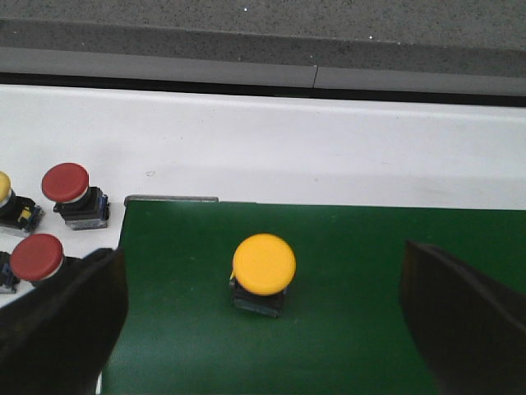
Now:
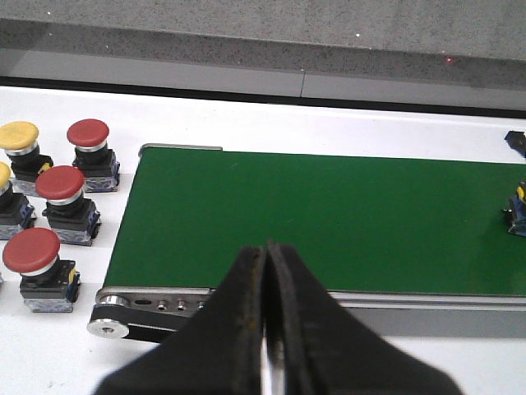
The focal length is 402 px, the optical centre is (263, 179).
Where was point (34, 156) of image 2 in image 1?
[12, 204]
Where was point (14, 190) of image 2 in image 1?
out of view
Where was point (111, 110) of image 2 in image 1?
[94, 114]
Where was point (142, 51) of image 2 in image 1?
[125, 47]
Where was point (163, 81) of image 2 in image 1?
[154, 75]
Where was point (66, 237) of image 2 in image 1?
hidden
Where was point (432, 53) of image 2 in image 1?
[476, 47]
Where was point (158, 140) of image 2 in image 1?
[150, 155]
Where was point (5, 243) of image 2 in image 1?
out of view
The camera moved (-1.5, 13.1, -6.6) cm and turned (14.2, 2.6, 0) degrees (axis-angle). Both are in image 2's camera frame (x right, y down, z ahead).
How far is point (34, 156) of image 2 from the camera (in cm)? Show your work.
Match in image 1: (12, 204)
Lens distortion: small
With the camera's turn undone = (12, 204) rotated by (-14.2, -2.6, 0) degrees = (-27, 310)
Shift in y = 310 - 156 = 154 px
Pixels from centre = 310 - 179 = 131 px
Depth = (focal length * move down - pixels from centre * move ahead) / shift = (402 * 13.1 - 131 * (-6.6)) / 154 = (5266.2 - (-864.6)) / 154 = 6130.8 / 154 = 39.8 cm
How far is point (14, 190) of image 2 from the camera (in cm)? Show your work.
Match in image 1: out of view, so can't triangulate
Estimated depth ≈ 42.2 cm
